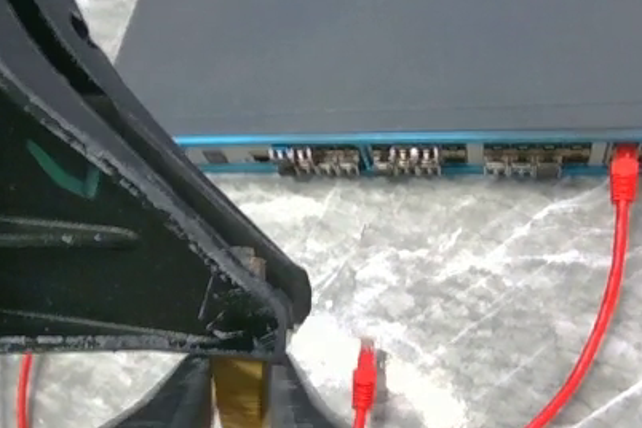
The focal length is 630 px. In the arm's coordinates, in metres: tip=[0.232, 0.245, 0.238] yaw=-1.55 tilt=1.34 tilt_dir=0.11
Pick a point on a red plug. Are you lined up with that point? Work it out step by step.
Red plug: pixel (364, 377)
Spot straight below the gripper: (238, 364)
Error right in the image ≈ -0.015 m (measured parallel to the ground, though from here the point appears right of the landing spot)
Error up in the image ≈ 0.058 m (measured parallel to the ground, though from here the point appears below the landing spot)
Image right, in the arm's axes = (cos(yaw), sin(yaw)) = (cos(-1.55), sin(-1.55)) = (0.021, -1.000)
Image up, in the arm's axes = (-sin(yaw), cos(yaw)) = (1.000, 0.021)
Move = error right × image right + error up × image up = -0.015 × (0.021, -1.000) + 0.058 × (1.000, 0.021) = (0.058, 0.016) m
New position = tip + move = (0.232, 0.245) + (0.058, 0.016) = (0.290, 0.261) m
Distance to move = √(0.058² + 0.016²) = 0.060 m
Lined up (within 0.02 m)? 0.060 ≥ 0.02, so no
